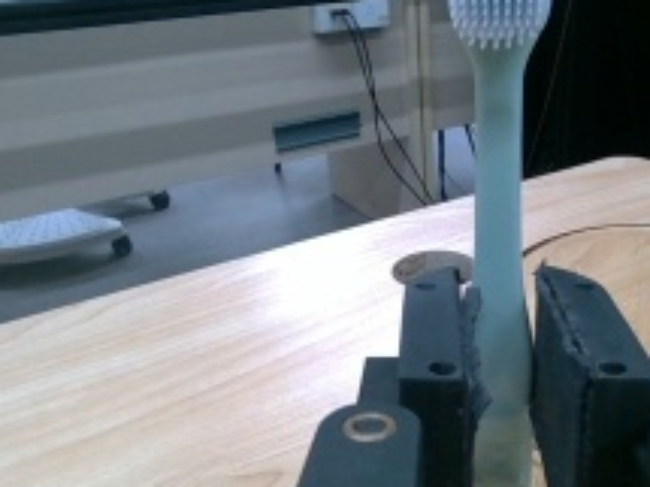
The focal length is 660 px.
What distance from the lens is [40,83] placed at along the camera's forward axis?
1.294 meters

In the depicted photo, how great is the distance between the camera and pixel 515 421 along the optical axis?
0.333ft

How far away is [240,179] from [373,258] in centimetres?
203.1

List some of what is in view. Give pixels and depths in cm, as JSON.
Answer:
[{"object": "toothbrush", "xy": [497, 198], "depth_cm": 10.0}]

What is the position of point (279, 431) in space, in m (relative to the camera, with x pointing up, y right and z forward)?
(-0.074, -0.017, 0.261)

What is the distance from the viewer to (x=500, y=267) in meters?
0.101

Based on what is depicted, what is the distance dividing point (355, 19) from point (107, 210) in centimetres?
110.2

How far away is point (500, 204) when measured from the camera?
100 mm

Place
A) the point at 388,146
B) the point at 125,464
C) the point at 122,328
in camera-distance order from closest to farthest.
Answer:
the point at 125,464, the point at 122,328, the point at 388,146

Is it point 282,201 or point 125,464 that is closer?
point 125,464

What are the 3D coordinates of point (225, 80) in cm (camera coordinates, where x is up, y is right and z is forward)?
(33.1, -19.4, 141.7)

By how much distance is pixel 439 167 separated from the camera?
1.689 metres

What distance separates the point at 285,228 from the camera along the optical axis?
197.5cm

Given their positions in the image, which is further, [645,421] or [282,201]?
[282,201]

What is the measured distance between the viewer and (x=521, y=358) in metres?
0.101

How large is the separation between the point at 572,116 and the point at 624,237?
1327mm

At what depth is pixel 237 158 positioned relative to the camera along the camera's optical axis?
1.485 m

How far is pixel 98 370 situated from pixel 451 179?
4.984 ft
